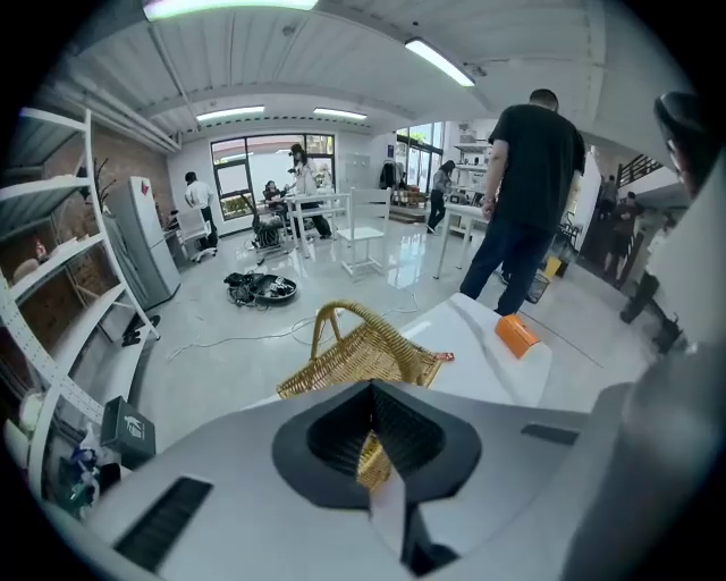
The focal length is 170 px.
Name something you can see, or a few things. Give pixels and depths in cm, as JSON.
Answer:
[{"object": "basket", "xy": [365, 354], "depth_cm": 30.2}]

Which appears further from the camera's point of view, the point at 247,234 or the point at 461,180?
the point at 247,234

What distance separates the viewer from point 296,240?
2637 millimetres

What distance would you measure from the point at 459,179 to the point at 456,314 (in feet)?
12.64

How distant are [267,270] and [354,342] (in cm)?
208.1

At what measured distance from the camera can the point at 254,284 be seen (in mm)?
1394

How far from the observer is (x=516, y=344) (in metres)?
0.47

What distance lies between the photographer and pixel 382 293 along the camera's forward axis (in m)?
1.55

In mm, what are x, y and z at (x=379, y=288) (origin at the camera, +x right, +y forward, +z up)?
(112, 1610, 64)

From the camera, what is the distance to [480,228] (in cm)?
323.9

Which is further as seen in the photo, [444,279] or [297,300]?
[444,279]

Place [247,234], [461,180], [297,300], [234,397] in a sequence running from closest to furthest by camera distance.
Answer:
[234,397] → [297,300] → [461,180] → [247,234]

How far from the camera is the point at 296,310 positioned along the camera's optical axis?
1.34m

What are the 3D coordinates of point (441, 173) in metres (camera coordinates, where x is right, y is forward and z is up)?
(1.398, 2.680, 2.316)

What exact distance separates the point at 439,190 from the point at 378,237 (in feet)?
7.60

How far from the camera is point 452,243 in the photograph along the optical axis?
2.93 metres

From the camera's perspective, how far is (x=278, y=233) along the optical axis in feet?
8.52

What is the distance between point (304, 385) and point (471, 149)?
425.5 cm
